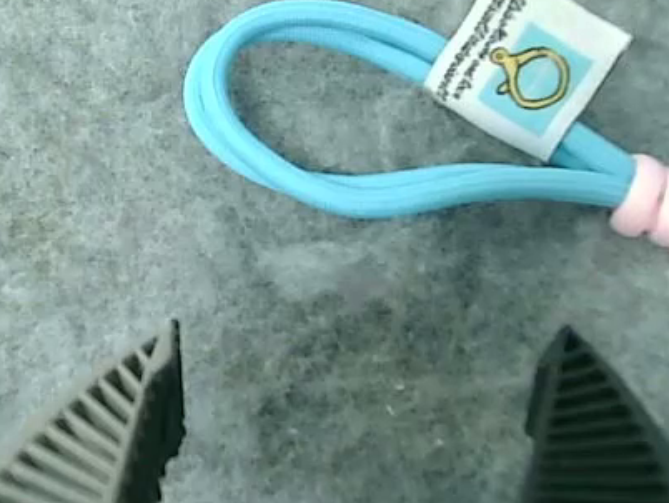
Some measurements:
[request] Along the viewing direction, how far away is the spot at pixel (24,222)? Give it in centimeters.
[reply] 16.1 cm from the camera.
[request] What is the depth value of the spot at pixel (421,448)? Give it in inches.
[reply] Approximately 6.0 in.
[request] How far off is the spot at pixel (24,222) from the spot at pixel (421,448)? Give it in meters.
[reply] I get 0.098 m.
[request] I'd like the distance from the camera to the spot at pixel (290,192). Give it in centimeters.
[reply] It's about 15.3 cm away.
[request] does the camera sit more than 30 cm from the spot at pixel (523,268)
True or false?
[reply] False
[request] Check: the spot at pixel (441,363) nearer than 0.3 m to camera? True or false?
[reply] True
